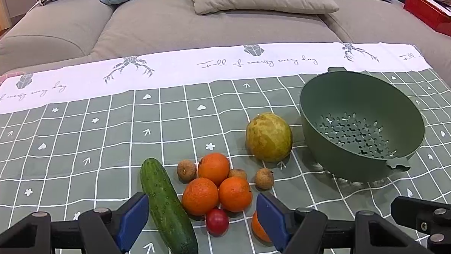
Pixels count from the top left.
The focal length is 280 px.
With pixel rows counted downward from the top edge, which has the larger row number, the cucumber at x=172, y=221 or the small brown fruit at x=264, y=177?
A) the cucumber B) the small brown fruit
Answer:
A
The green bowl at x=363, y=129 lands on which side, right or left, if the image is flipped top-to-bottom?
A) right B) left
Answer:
A
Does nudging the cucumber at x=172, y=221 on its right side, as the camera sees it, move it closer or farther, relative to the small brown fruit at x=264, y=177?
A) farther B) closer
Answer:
A
